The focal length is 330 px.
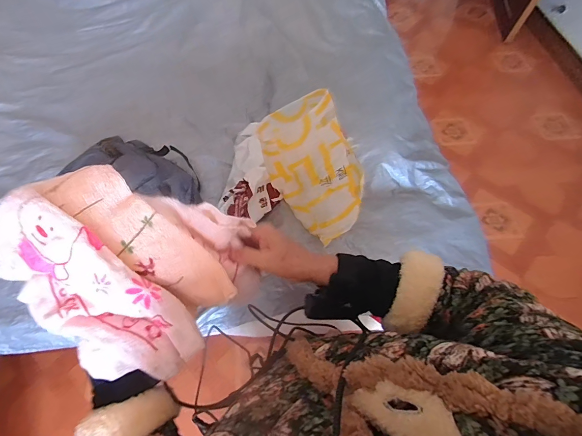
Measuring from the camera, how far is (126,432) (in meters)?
0.342

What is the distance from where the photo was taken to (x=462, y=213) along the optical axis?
0.993 metres

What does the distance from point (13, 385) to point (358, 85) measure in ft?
5.395

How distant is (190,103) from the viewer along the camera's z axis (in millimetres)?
1157

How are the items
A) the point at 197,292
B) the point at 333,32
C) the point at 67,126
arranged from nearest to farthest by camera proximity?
the point at 197,292, the point at 67,126, the point at 333,32

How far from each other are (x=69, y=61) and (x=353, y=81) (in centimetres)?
108.0

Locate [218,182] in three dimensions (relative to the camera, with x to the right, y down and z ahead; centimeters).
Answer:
(-21.9, -10.5, 95.1)

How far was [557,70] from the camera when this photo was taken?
2.266m

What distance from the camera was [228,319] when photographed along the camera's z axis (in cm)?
83.3

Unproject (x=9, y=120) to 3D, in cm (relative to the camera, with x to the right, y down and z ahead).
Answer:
(-97.7, -33.9, 102.5)

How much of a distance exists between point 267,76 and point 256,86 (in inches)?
1.94

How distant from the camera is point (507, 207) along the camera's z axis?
1.819 meters

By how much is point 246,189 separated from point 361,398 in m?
0.613

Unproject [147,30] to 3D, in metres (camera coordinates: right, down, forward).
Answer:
(-0.574, -0.747, 1.242)

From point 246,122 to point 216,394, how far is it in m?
0.986

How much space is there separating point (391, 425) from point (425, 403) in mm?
30

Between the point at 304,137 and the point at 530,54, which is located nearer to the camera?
the point at 304,137

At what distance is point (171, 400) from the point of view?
0.393 metres

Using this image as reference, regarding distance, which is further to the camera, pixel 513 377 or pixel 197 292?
pixel 197 292

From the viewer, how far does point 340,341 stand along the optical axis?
1.223 feet

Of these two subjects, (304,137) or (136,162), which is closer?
(304,137)

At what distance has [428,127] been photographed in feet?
3.803

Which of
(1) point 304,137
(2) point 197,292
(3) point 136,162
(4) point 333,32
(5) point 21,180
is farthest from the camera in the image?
(4) point 333,32
